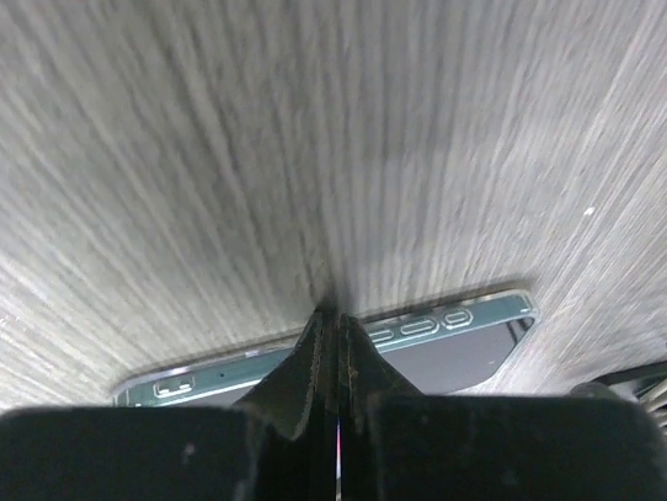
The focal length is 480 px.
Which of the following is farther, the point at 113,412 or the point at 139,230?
the point at 139,230

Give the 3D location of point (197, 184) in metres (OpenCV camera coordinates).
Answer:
(-0.025, -0.012, 0.091)

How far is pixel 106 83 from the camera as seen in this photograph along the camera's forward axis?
0.071 m

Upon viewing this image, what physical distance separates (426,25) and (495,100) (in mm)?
25

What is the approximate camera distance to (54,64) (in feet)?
0.220

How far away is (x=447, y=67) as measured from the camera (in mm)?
86

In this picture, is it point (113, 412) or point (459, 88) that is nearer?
point (113, 412)

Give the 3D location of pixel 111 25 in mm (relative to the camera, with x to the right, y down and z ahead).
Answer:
(-29, -30, 65)

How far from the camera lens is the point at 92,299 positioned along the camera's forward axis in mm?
110

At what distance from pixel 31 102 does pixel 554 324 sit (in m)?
0.219

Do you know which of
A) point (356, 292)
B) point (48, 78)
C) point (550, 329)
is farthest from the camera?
point (550, 329)

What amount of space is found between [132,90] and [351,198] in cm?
5.0

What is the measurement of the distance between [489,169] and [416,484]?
9.5 cm

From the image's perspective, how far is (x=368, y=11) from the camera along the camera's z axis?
0.241ft

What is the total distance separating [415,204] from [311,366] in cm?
4.6

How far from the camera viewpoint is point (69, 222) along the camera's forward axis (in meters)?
0.090

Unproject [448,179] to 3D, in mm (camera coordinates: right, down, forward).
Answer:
(27, -16, 112)

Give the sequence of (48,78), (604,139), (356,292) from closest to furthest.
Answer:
(48,78), (604,139), (356,292)

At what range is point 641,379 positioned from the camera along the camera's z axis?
373mm

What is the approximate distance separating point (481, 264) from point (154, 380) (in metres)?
0.107

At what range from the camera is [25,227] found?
3.46 inches

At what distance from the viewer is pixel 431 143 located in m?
0.100

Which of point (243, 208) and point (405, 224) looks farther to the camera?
point (405, 224)
